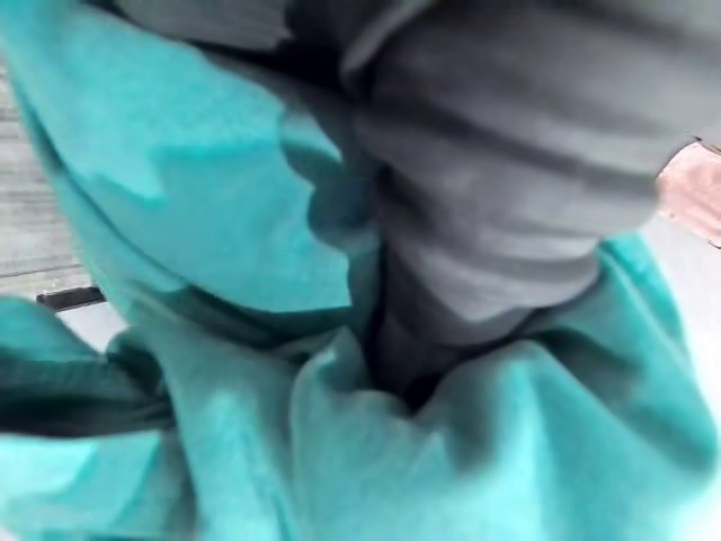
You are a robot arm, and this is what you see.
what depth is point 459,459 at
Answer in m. ~0.061 m
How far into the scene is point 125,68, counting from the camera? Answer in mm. ~69 mm
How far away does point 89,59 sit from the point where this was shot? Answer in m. ~0.068 m
